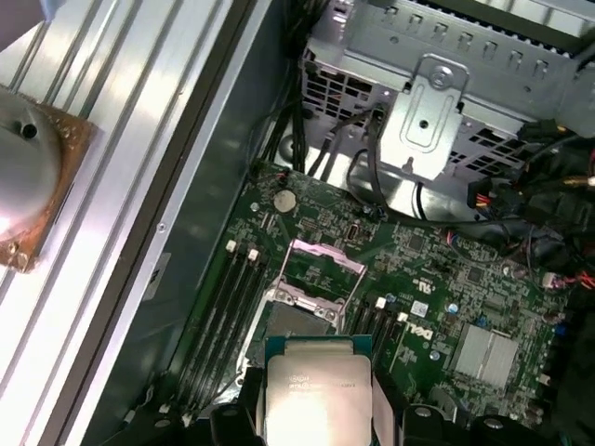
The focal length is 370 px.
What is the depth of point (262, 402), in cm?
13.8
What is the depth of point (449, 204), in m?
0.345
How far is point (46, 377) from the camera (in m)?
0.343
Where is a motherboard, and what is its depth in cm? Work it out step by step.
Pixel: (461, 327)
Edge pixels: (204, 276), (537, 398)
Apparent size = sqrt((537 - 204)**2 + (398 - 276)**2) = 355 px
True size ~ 30.8 cm
Depth = focal length * true size / apparent size = 370 * 30.8 / 355 = 32.1 cm
